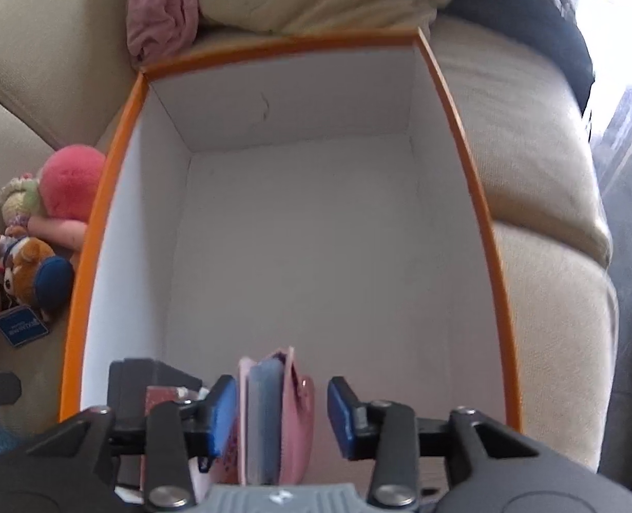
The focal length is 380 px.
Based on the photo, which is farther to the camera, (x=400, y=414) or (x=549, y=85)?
(x=549, y=85)

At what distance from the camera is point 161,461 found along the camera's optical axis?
6.1cm

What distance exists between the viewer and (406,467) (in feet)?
0.210

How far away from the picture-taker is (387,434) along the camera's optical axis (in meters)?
0.078

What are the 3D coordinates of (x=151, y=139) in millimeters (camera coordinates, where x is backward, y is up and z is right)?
(-232, 82, -109)

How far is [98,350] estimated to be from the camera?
169 mm

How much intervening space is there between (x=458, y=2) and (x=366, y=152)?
0.304 metres

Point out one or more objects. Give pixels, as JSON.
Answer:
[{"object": "pink wallet", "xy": [284, 411]}, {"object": "dark card case", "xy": [135, 380]}, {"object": "small maroon booklet", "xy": [161, 398]}, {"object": "orange box", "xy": [449, 111]}]

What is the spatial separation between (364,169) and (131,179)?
151 mm

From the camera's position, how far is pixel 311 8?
1.144 feet

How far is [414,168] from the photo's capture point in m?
0.251

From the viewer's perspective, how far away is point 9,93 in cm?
30.1

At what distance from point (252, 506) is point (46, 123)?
0.481 metres

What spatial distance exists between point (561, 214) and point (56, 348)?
1.491 feet

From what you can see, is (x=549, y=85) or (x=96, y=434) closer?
(x=96, y=434)

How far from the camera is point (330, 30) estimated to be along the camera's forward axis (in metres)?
0.349

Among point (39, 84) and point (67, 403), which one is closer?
point (67, 403)

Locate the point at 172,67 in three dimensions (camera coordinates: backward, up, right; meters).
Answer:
(-0.214, 0.126, -0.090)
